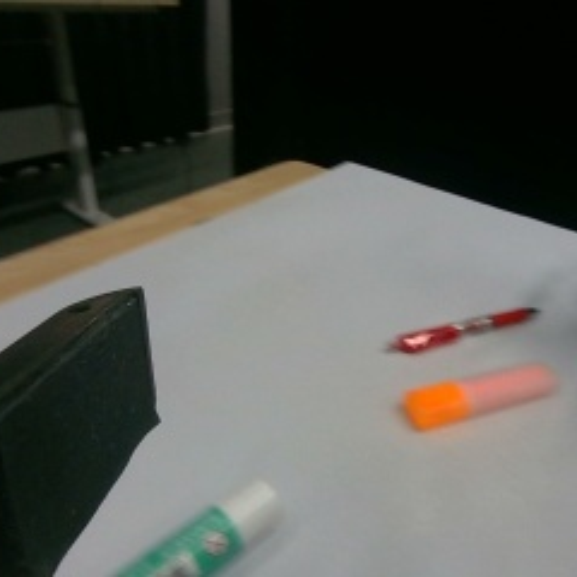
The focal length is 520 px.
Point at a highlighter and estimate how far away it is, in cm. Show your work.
Pixel: (441, 402)
Endpoints: (476, 375), (485, 413)
Span in the image = √((485 - 476)² + (413 - 375)²) = 39 px
Real span ≈ 2.5 cm
Distance = focal length × real span / span in the image = 520 × 2.5 / 39 = 33.3 cm
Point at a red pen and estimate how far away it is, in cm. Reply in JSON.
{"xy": [417, 342], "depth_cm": 39.3}
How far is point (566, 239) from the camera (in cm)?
60.5
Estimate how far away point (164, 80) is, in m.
2.362
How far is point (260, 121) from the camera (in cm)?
158.9
